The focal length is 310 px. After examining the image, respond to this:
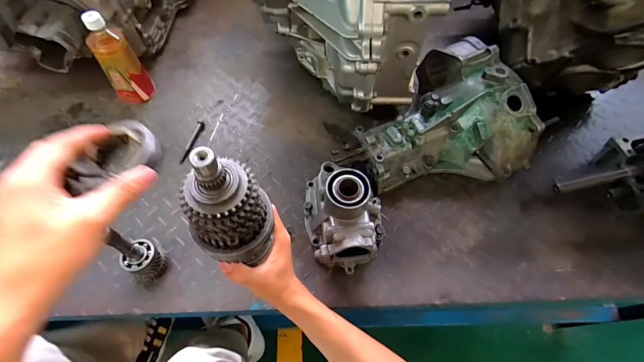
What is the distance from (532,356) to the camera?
1.214 metres

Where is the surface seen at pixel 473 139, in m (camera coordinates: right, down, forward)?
(0.277, -0.076, 0.573)

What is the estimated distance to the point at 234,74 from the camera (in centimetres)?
78.1

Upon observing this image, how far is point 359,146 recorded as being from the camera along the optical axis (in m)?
0.574

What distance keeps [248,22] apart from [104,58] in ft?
1.319

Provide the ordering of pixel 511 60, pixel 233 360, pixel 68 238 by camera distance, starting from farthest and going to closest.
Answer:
pixel 511 60 > pixel 233 360 > pixel 68 238

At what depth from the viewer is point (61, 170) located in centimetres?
24.6

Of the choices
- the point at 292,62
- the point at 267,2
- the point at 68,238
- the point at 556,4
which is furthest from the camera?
the point at 292,62

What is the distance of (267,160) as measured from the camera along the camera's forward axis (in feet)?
2.086

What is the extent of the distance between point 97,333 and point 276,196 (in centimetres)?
44.7

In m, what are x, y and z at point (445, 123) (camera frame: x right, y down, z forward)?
(0.224, -0.104, 0.568)

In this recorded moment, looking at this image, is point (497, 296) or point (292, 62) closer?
point (497, 296)

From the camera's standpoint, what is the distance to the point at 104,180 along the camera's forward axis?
0.259 m

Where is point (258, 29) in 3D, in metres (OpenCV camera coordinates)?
(-0.175, -0.418, 0.862)

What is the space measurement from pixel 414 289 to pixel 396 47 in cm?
39.4

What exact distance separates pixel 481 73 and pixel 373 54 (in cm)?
24.4

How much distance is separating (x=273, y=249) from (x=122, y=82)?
52.8cm

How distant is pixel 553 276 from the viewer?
51.2 centimetres

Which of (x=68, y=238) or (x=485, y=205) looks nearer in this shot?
(x=68, y=238)

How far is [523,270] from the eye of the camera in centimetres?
52.8

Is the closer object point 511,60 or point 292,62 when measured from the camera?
point 511,60

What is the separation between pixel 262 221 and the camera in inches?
11.91

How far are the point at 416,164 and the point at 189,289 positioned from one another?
1.521 feet
